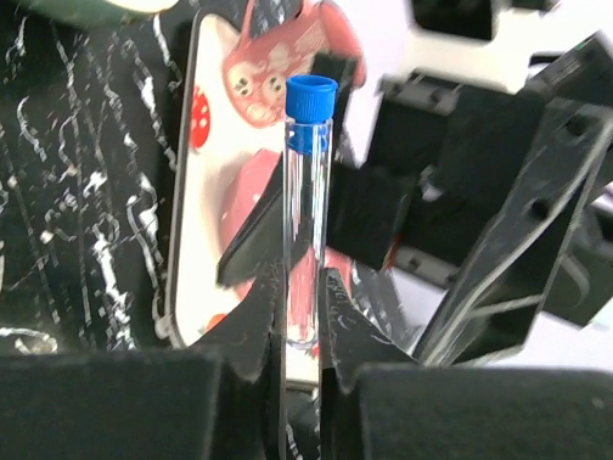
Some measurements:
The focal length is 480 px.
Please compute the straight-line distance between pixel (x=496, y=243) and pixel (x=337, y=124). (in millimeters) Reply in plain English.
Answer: Best guess: 97 mm.
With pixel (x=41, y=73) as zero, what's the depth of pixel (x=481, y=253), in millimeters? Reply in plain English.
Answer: Estimated -140 mm.
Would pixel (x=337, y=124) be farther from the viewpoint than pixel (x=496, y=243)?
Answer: yes
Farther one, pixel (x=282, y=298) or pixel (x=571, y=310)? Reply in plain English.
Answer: Pixel (x=571, y=310) is farther.
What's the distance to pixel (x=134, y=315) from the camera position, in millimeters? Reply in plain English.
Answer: It's 320 mm away.
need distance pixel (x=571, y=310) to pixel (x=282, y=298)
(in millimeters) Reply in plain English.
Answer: That's roughly 234 mm.
